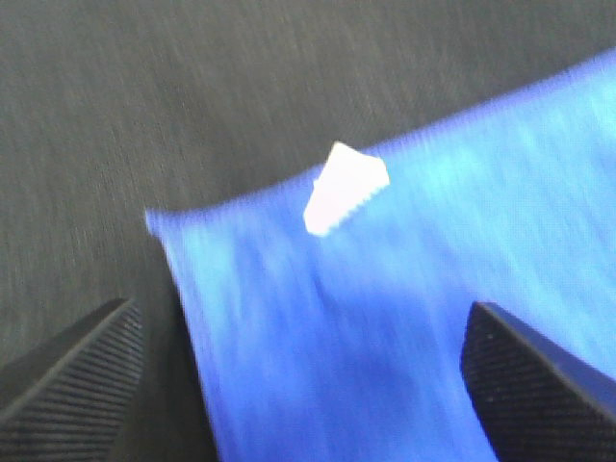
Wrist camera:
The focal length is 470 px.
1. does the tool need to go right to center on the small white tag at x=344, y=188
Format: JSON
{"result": true}
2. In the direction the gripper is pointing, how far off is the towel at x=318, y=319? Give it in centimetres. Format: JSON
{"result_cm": 3.8}
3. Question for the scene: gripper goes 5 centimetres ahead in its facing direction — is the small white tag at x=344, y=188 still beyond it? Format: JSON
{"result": true}
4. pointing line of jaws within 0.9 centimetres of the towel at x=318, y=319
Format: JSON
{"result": false}
